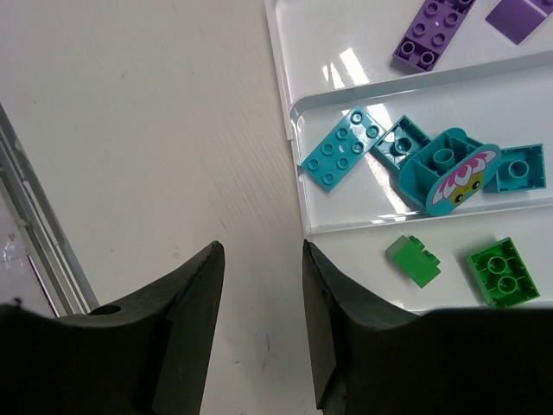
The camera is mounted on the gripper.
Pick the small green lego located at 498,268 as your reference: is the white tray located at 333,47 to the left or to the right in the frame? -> Left
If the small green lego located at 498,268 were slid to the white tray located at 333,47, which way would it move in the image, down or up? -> Up
